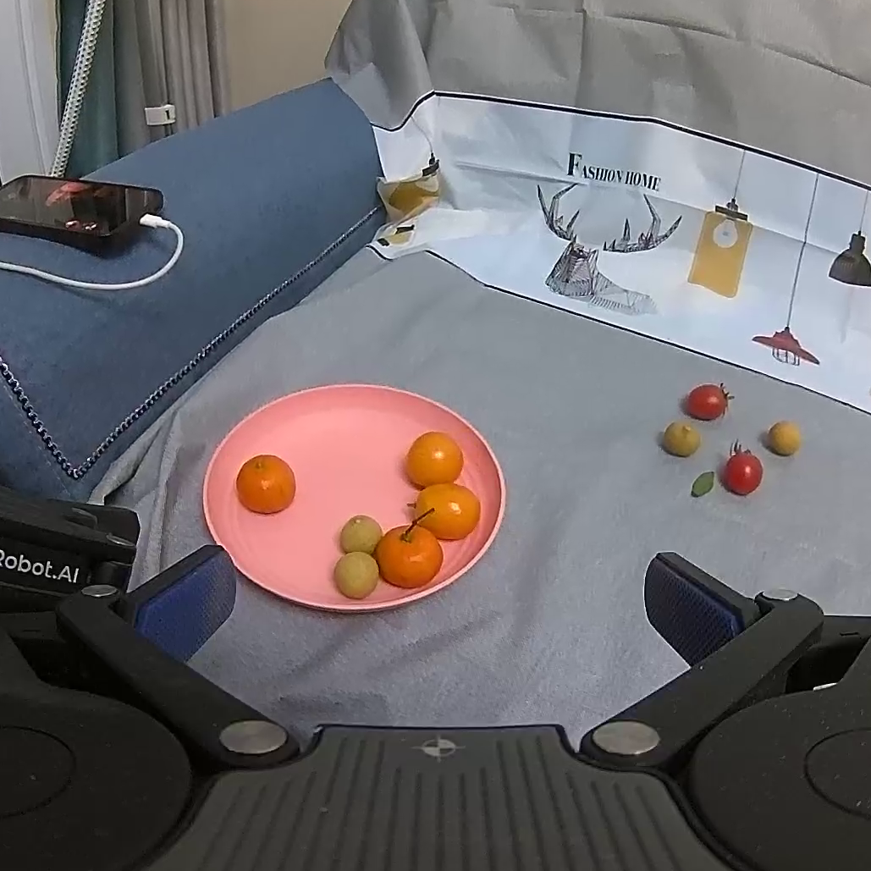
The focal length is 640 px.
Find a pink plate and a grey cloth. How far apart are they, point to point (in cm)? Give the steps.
Pink plate: at (277, 575), depth: about 37.3 cm
Grey cloth: at (576, 641), depth: about 35.4 cm
Gap in the image plane: about 18.4 cm
Depth gap = 37.3 - 35.4 = 1.9 cm
Total distance = sqrt(gap in the image plane^2 + depth gap^2) = sqrt(18.4^2 + 1.9^2) = 18.5 cm
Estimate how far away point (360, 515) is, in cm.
38.8
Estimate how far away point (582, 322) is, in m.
0.62
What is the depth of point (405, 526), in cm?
37.9
